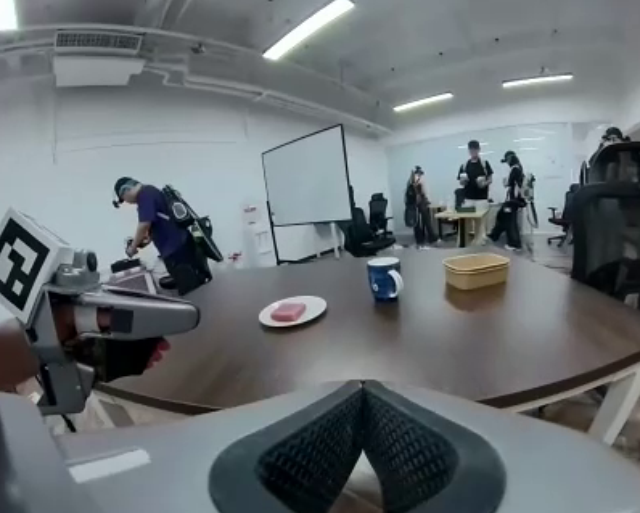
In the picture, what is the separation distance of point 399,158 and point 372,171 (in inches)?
33.25

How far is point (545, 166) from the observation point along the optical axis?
3582 mm

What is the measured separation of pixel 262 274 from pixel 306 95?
4.488 metres

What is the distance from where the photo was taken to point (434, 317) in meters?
0.433

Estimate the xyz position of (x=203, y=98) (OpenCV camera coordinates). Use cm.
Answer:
(-185.9, -236.7, 326.8)

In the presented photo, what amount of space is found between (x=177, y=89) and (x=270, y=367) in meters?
4.193

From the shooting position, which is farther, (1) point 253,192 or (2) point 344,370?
(1) point 253,192

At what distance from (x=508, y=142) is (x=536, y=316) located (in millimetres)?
5837

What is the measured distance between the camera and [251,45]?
3.070 metres

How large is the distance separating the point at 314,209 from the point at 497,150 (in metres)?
4.667

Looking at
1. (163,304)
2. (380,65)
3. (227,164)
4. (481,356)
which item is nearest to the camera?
(163,304)

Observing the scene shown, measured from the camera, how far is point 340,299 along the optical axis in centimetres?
60.8

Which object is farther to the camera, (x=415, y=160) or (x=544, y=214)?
(x=415, y=160)

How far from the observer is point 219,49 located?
8.809 ft

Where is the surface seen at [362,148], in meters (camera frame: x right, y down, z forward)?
(1.032, -2.788, 5.871)

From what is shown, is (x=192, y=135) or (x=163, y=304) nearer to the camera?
(x=163, y=304)

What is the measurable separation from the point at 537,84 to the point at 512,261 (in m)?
5.942

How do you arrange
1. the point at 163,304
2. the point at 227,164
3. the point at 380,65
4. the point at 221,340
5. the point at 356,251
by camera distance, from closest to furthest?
the point at 163,304, the point at 221,340, the point at 356,251, the point at 227,164, the point at 380,65

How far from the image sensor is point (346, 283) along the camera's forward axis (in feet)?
2.367

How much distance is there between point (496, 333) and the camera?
33.0 centimetres

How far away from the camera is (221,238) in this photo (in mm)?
3542

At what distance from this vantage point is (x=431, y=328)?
1.299 feet

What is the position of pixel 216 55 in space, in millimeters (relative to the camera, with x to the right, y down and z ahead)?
(-1583, -2803, 2828)
